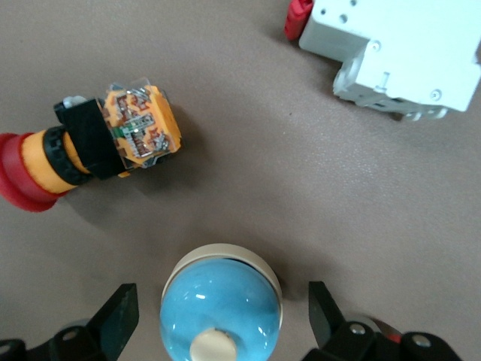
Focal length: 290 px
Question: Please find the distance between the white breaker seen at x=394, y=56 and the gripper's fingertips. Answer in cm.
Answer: 13.8

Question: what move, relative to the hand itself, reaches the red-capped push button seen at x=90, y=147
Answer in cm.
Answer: left: 5.3, up: 7.9, back: 3.4

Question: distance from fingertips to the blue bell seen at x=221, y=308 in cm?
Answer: 4.0

